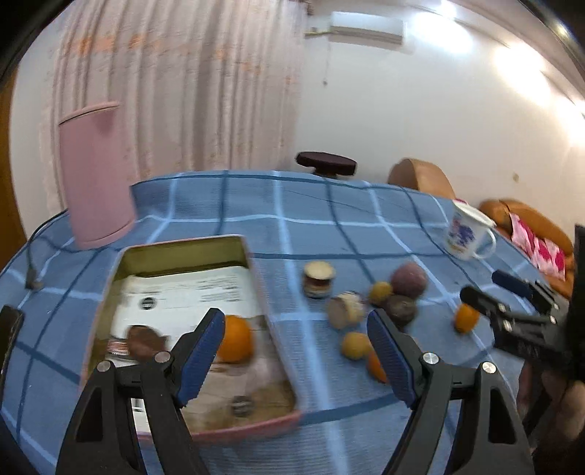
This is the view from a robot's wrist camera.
Distance (the spot at pixel (x=435, y=191), the spot at pixel (x=291, y=311)) (m) ... 1.36
the spot at pixel (x=211, y=412) depth value (m) ... 0.12
deeper of the spot at pixel (x=468, y=299) and the spot at pixel (x=291, y=311) ... spot at pixel (x=291, y=311)
the spot at pixel (x=382, y=144) z distance from camera (m) ... 2.19
estimated 3D distance, the spot at pixel (x=211, y=412) to the spot at pixel (x=382, y=144) (m) ... 2.67
the spot at pixel (x=435, y=191) distance from lens (m) ... 1.17
